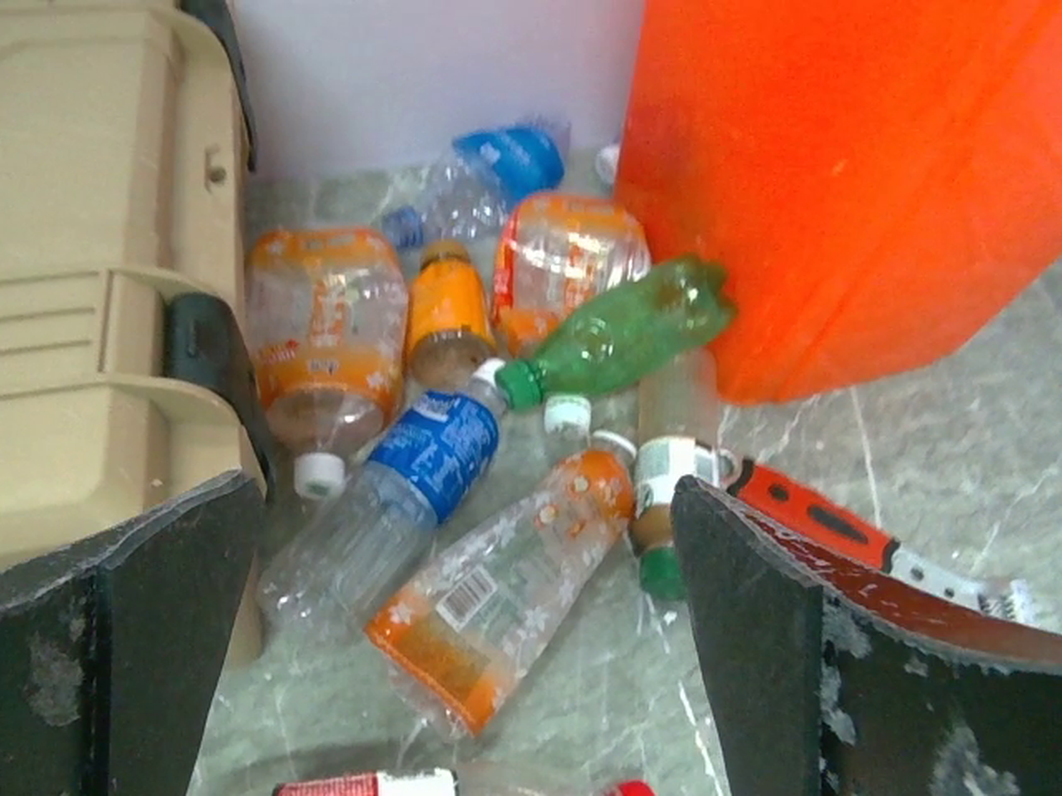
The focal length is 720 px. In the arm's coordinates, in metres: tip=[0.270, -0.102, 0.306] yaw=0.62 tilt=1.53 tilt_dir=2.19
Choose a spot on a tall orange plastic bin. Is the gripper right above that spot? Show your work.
Tall orange plastic bin: pixel (883, 148)
Spot straight below the gripper: (442, 759)
Error right in the image ~ 0.188 m
Error up in the image ~ 0.216 m
Image right, in the arm's axes = (cos(yaw), sin(yaw)) = (cos(0.62), sin(0.62)) = (0.814, 0.581)
Image up, in the arm's axes = (-sin(yaw), cos(yaw)) = (-0.581, 0.814)
Move = error right * image right + error up * image up = 0.188 * (0.814, 0.581) + 0.216 * (-0.581, 0.814) = (0.028, 0.285) m
Goal = tip + move = (0.270, -0.102) + (0.028, 0.285) = (0.298, 0.183) m
Distance to move = sqrt(0.028**2 + 0.285**2) = 0.286 m
Lined up (within 0.02 m)? 0.286 >= 0.02, so no
